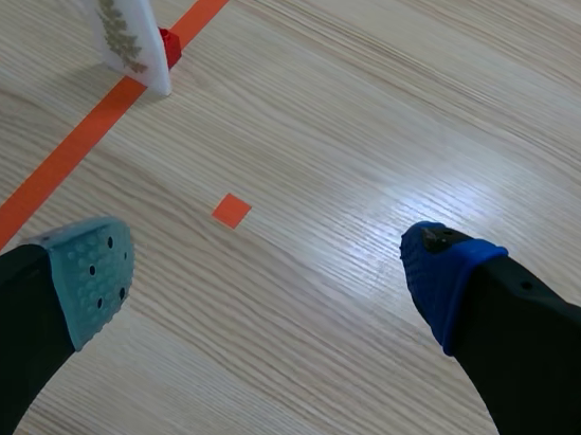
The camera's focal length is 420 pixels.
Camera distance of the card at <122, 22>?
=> I'd estimate 263 mm.
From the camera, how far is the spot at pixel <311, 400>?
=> Roughly 249 mm from the viewpoint.
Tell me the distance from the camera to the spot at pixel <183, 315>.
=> The camera is 261 mm from the spot at pixel <183, 315>.
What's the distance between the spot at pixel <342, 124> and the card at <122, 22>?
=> Just about 164 mm.
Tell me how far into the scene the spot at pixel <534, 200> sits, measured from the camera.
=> Around 310 mm.
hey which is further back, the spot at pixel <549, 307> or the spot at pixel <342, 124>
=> The spot at pixel <342, 124> is more distant.
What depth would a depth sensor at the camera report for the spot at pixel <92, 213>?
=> Maybe 279 mm.
